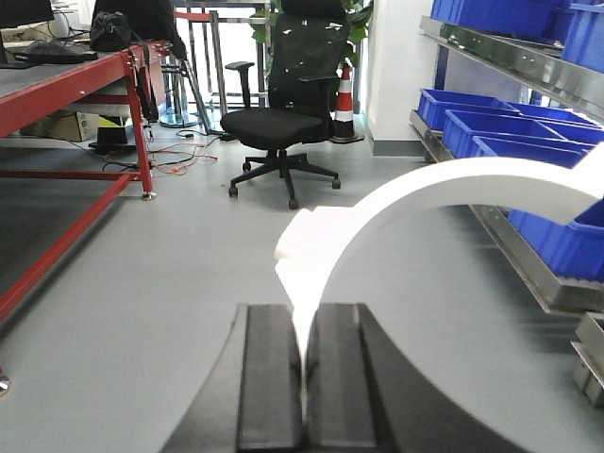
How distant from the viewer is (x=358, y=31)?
3.34m

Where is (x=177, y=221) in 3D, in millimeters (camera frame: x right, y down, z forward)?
(-642, 54, 2422)

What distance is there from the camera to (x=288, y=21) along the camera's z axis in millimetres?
2865

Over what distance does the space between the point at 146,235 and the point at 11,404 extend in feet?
3.35

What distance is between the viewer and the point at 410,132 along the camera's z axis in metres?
3.28

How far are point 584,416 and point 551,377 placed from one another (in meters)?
0.15

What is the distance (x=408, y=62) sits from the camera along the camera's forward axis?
3073 millimetres

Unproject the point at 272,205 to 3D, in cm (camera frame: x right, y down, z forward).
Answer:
(-16.2, -3.2, 257.6)

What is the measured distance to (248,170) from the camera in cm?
304.8

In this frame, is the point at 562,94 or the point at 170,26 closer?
the point at 562,94

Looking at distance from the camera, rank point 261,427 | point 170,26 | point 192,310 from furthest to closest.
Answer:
point 170,26 → point 192,310 → point 261,427

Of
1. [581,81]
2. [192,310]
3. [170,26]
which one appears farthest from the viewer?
[170,26]

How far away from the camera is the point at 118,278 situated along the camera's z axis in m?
1.96

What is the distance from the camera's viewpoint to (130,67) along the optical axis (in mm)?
2397

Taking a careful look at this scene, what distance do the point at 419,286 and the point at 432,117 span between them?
3.676 feet

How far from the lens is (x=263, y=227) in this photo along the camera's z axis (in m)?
2.35

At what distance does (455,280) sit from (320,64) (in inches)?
62.76

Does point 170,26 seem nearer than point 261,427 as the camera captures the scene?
No

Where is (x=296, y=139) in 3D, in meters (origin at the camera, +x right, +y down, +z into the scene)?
(-0.026, -0.386, 2.500)

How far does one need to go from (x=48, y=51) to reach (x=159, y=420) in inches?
63.64

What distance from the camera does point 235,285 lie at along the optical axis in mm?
1912

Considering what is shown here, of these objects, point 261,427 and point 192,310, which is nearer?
point 261,427

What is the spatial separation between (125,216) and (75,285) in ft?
2.01
